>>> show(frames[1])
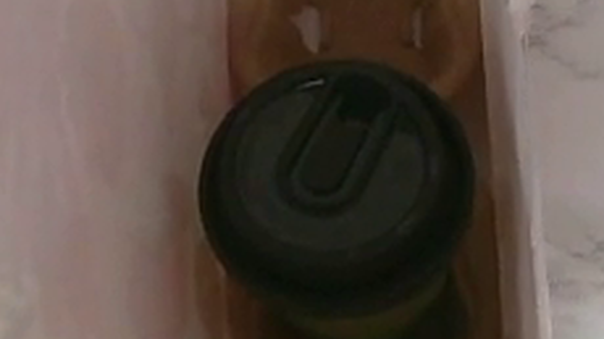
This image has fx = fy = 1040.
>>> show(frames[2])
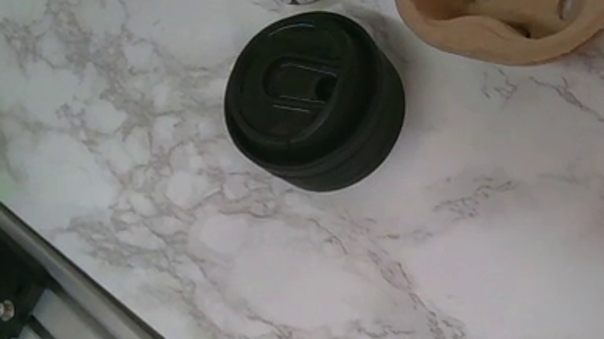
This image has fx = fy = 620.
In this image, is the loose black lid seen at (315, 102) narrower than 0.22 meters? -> yes
